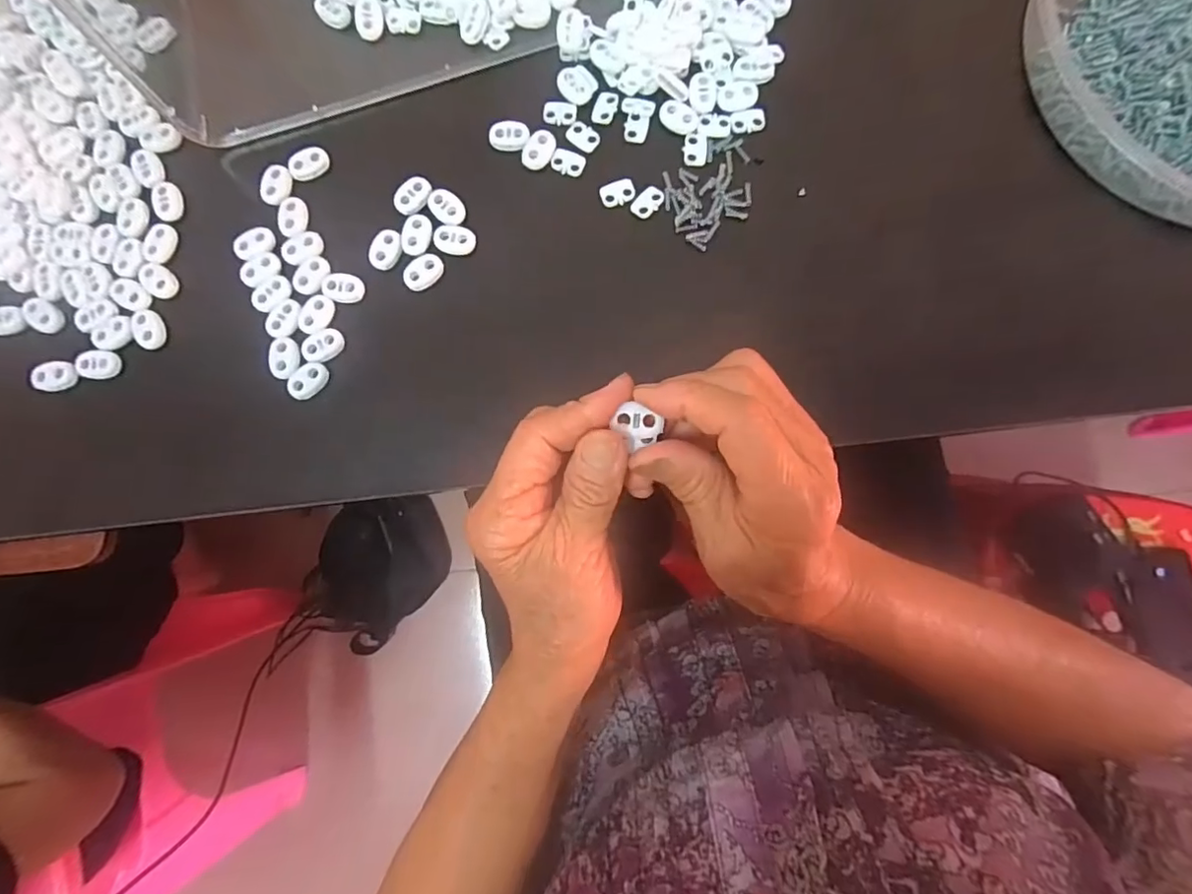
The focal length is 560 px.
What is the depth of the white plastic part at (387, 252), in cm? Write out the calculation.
Endpoints: (384, 229), (384, 271)
Physical size ≈ 2.2 cm
Size in pixels = 271 - 229 = 42 px
Depth = focal length * physical size / size in pixels = 560 * 2.2 / 42 = 29.3 cm
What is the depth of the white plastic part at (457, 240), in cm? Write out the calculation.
Endpoints: (432, 240), (476, 240)
Physical size ≈ 2.4 cm
Size in pixels = 476 - 432 = 44 px
Depth = focal length * physical size / size in pixels = 560 * 2.4 / 44 = 30.5 cm
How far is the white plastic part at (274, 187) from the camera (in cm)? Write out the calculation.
Endpoints: (276, 164), (276, 206)
Physical size ≈ 2.3 cm
Size in pixels = 206 - 164 = 42 px
Depth = focal length * physical size / size in pixels = 560 * 2.3 / 42 = 30.7 cm
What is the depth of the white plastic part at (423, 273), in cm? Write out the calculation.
Endpoints: (402, 273), (443, 273)
Physical size ≈ 2.2 cm
Size in pixels = 443 - 402 = 41 px
Depth = focal length * physical size / size in pixels = 560 * 2.2 / 41 = 30.0 cm
